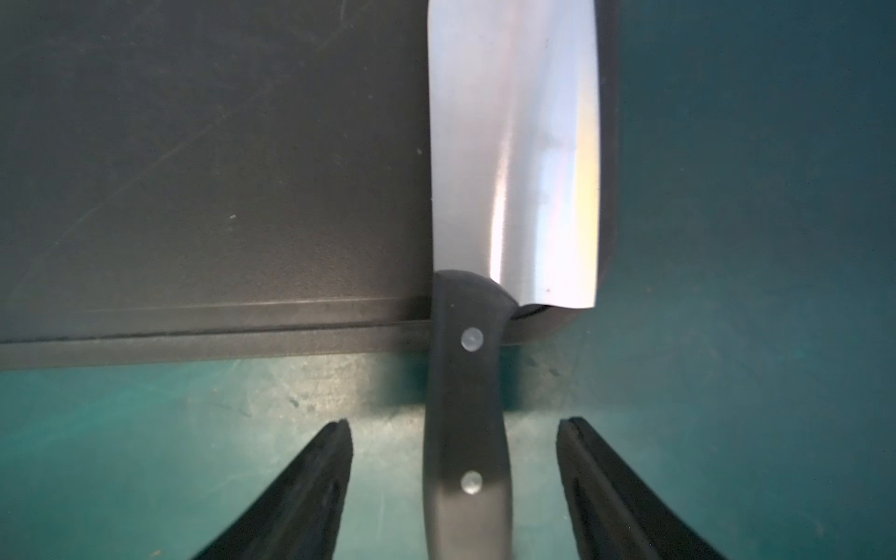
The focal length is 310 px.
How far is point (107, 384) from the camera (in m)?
0.126
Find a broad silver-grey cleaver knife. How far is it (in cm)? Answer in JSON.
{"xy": [514, 115], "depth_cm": 11.8}
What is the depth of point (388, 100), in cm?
12.4
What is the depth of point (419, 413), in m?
0.133
